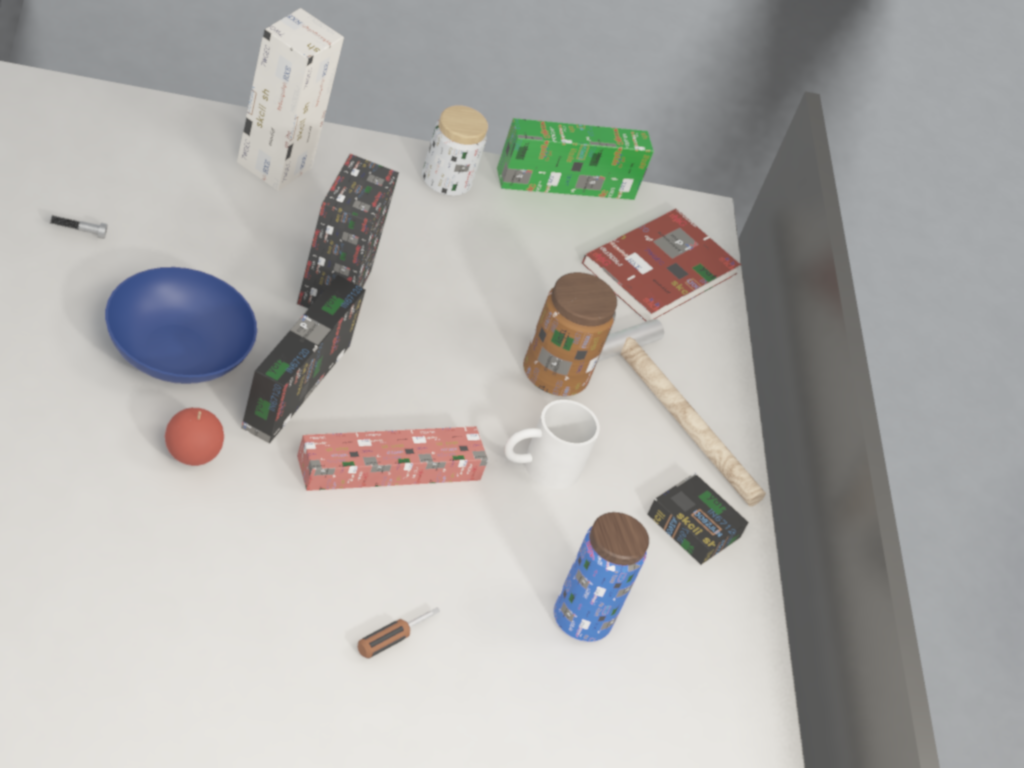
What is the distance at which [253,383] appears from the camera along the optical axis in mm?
2217

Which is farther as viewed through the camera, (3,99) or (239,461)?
(3,99)

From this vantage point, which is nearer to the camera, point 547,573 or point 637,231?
point 547,573

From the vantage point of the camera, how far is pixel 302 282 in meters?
2.394

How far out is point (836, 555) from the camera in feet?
7.422

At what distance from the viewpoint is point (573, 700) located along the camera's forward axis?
2.136 metres

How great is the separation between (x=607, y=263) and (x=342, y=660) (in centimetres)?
70.9

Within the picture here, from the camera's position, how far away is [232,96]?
161.00 inches

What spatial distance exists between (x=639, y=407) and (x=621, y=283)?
19.0cm

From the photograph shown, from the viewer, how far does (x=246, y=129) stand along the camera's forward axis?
252.0 cm

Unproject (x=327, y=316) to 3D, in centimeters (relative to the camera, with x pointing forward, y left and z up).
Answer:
(228.5, 20.4, 7.5)

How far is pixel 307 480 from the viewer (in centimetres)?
222.8

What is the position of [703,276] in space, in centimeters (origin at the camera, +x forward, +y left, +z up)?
(261.0, -24.1, 13.5)

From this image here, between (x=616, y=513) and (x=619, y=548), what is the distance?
1.80 inches

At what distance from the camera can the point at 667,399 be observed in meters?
2.442

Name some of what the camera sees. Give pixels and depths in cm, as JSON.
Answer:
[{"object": "hammer", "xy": [679, 405], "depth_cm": 243.4}]

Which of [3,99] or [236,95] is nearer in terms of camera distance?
[3,99]

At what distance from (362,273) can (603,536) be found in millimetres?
492
